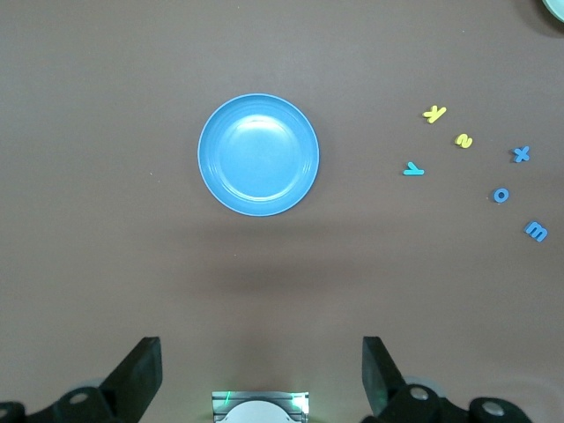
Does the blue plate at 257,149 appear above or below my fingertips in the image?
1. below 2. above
2
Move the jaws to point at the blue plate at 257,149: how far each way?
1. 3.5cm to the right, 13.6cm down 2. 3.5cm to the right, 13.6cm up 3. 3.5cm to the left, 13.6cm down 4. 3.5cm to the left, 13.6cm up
4
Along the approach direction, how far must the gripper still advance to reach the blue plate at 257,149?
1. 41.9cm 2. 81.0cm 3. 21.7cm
1
